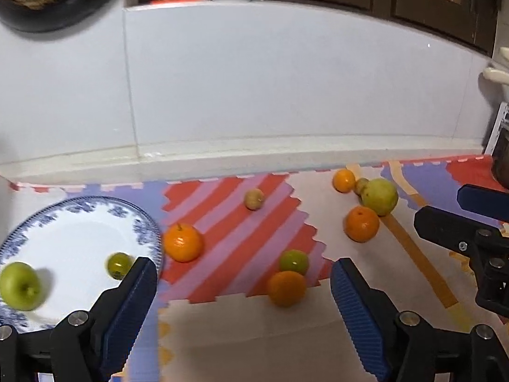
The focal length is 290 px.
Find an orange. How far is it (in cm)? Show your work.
Pixel: (181, 241)
Edge pixels: (169, 229), (197, 257)
Size in pixels = √((197 − 169)² + (257 − 229)²) = 40 px
True size ≈ 4.1 cm
Distance = focal length × true size / size in pixels = 290 × 4.1 / 40 = 29.7 cm
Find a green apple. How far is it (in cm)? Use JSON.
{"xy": [294, 260], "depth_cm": 26.6}
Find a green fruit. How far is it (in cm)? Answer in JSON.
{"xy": [21, 289], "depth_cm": 19.4}
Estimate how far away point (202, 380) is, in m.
0.184
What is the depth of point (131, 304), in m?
0.080
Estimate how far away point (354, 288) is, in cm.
8.5
